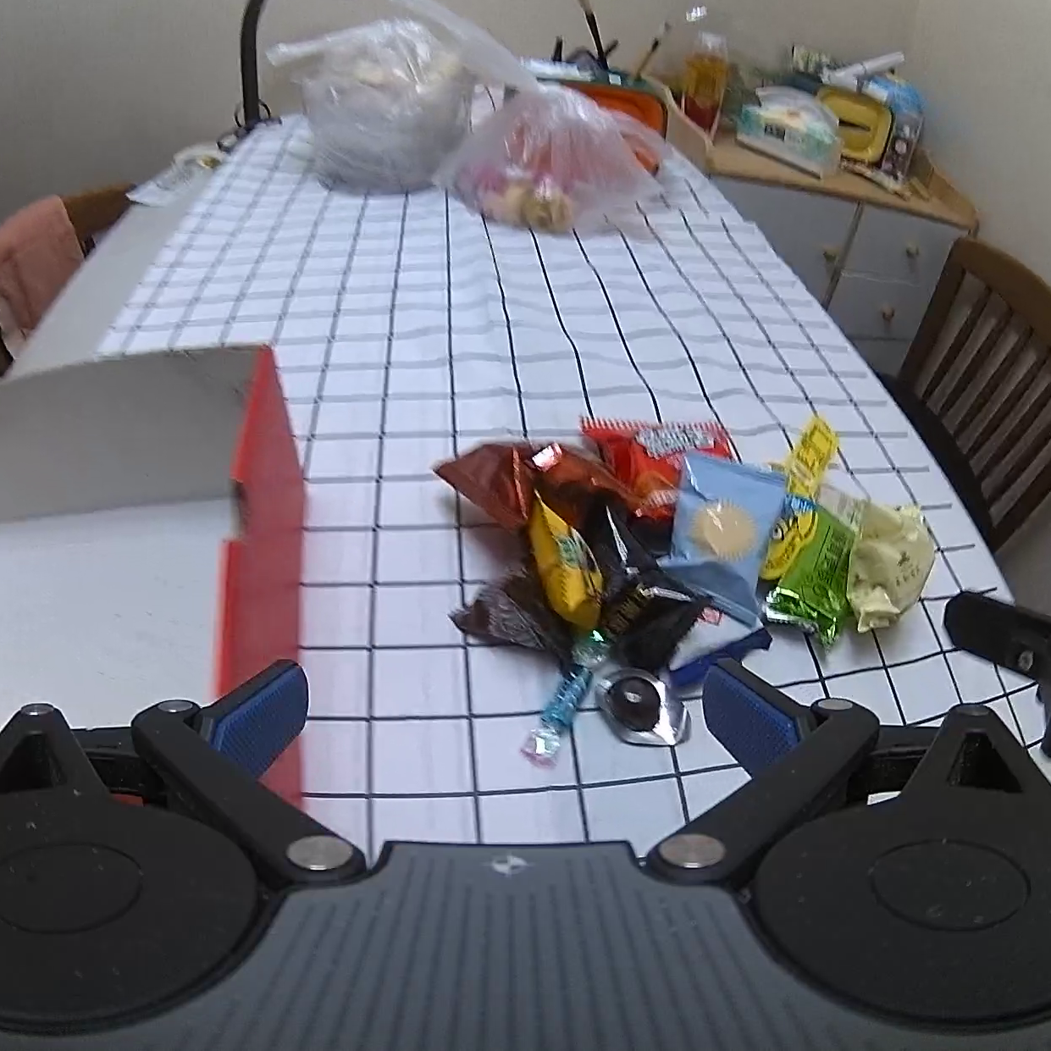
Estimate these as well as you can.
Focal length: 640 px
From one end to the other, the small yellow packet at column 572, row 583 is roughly 62 mm.
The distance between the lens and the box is 334 mm.
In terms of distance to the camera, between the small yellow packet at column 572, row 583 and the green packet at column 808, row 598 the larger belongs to the green packet.
